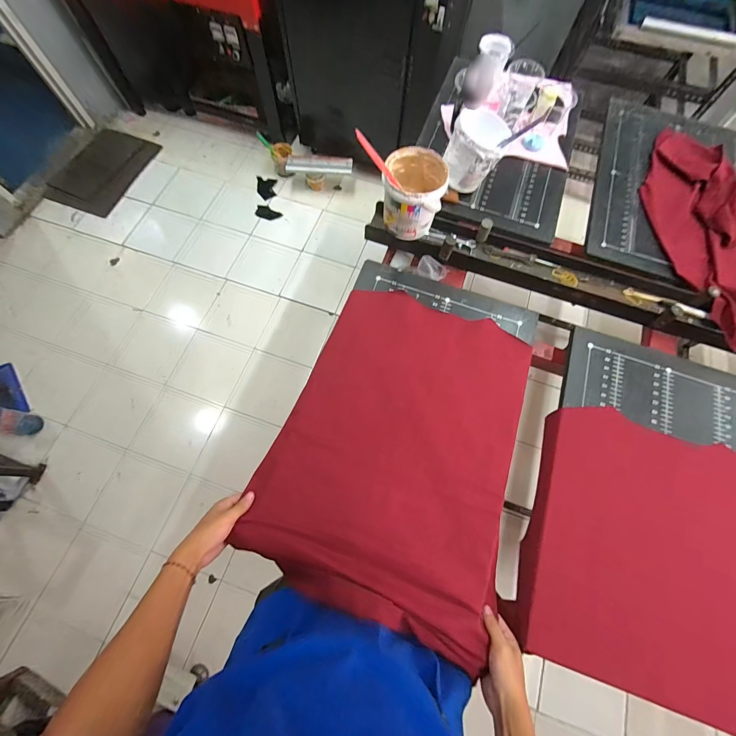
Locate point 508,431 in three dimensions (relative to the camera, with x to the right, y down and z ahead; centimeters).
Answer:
(26.4, 12.0, 61.5)

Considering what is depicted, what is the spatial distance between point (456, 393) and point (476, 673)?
1.470ft

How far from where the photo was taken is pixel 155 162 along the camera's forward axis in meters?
2.165

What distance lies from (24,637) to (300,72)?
286.7 cm

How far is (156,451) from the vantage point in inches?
61.26

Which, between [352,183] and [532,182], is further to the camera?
[352,183]

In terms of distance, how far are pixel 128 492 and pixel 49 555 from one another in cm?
38.6

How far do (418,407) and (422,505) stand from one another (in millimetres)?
170

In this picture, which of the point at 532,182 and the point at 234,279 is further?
the point at 234,279

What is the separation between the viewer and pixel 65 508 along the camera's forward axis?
146.9 centimetres

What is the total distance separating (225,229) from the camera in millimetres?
1958

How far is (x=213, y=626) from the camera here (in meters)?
1.302

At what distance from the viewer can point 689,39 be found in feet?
4.140

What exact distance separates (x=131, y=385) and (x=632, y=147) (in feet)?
7.360

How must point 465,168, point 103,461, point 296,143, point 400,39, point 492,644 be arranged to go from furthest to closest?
point 296,143 > point 400,39 > point 103,461 > point 465,168 > point 492,644

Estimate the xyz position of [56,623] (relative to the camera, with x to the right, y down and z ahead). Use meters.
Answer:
(-1.227, 1.005, 1.282)

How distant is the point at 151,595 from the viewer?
1.463ft

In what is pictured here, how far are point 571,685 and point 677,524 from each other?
3.457ft

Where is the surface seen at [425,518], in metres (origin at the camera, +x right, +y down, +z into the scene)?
(0.097, 0.256, 0.554)

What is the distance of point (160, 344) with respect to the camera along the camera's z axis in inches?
67.22

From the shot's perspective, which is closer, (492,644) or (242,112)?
(492,644)

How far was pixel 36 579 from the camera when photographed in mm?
1394

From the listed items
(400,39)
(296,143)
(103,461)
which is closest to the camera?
(103,461)
